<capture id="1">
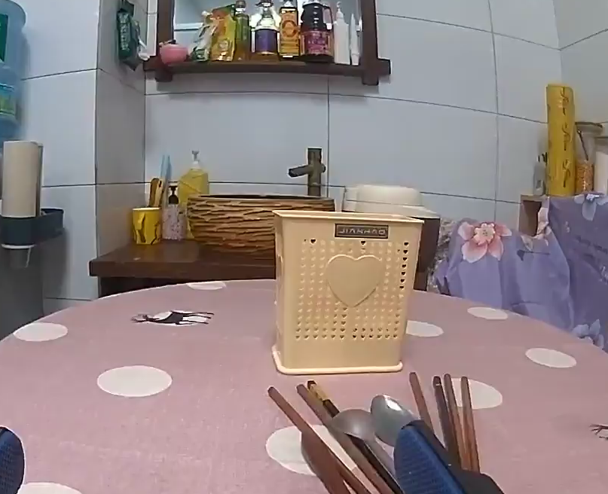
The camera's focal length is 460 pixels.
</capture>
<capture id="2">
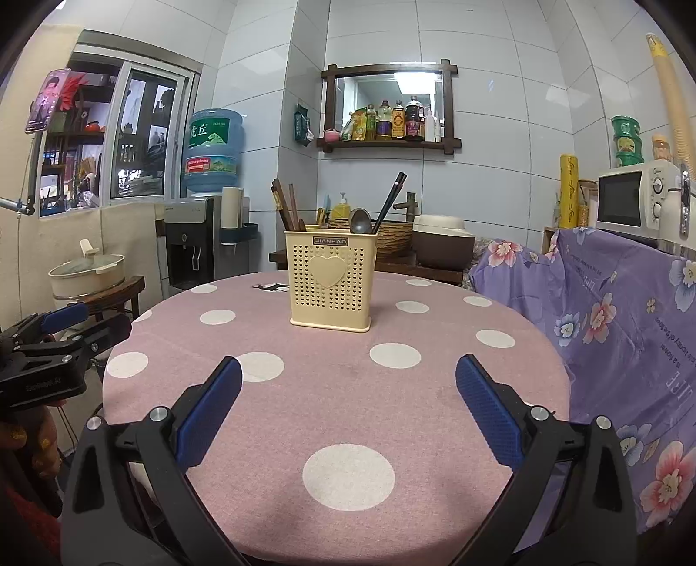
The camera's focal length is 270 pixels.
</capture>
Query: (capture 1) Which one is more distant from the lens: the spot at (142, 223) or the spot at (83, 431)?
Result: The spot at (142, 223).
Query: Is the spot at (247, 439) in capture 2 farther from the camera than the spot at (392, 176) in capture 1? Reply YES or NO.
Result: NO.
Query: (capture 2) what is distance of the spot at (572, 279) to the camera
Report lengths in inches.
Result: 30.2 inches.
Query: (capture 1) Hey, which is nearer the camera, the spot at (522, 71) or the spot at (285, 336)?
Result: The spot at (285, 336).
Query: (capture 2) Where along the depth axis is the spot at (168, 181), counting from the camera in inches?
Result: 40.9 inches.
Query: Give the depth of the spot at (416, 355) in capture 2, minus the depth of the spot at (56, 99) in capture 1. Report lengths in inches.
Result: -25.8 inches.
